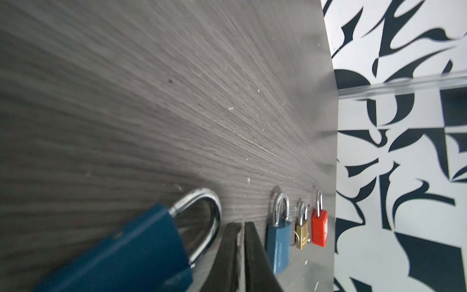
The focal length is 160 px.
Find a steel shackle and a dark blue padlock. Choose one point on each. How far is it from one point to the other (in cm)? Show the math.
Steel shackle: pixel (304, 209), depth ≈ 23.9 cm
Dark blue padlock: pixel (140, 260), depth ≈ 5.4 cm
Difference in the image plane ≈ 14.0 cm
Depth difference = 23.9 - 5.4 = 18.5 cm
Total distance = √(difference in the image plane² + depth difference²) = √(14.0² + 18.5²) = 23.2 cm
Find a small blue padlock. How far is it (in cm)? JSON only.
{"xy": [278, 244], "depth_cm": 14.4}
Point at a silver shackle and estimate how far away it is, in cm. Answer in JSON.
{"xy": [202, 194], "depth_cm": 8.2}
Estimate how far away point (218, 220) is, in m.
0.09
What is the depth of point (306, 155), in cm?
26.7
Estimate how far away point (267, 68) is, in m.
0.16
